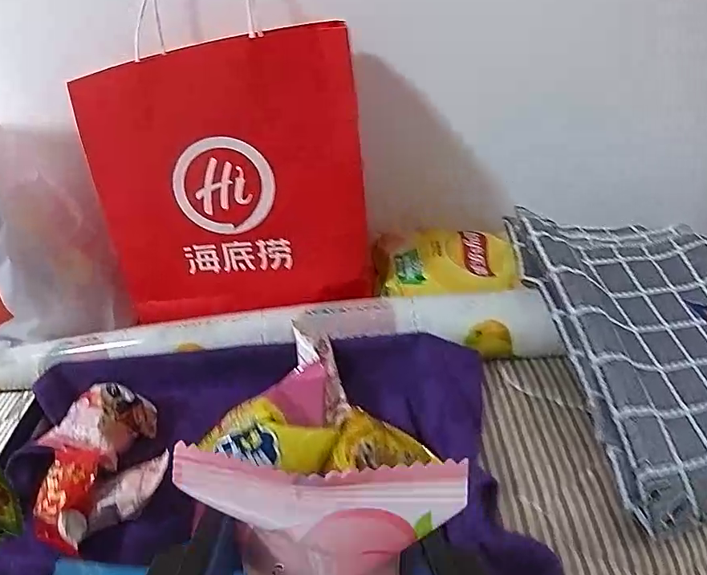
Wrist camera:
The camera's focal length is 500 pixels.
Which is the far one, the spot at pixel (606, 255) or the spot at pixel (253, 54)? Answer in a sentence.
For the spot at pixel (606, 255) versus the spot at pixel (253, 54), the deeper object is the spot at pixel (606, 255).

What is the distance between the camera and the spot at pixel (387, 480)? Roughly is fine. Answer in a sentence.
The z-distance from the camera to the spot at pixel (387, 480) is 81 millimetres.

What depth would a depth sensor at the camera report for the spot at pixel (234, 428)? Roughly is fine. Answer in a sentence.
In this image, the depth of the spot at pixel (234, 428) is roughly 269 millimetres.

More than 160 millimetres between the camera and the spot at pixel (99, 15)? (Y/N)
Y

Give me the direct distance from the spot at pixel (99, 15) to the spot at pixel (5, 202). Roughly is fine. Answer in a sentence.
The segment joining the spot at pixel (99, 15) and the spot at pixel (5, 202) has a length of 208 millimetres.

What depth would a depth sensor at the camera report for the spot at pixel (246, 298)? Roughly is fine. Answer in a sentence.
In camera coordinates, the spot at pixel (246, 298) has a depth of 438 millimetres.

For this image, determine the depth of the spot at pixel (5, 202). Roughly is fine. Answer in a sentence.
The spot at pixel (5, 202) is at a depth of 359 millimetres.

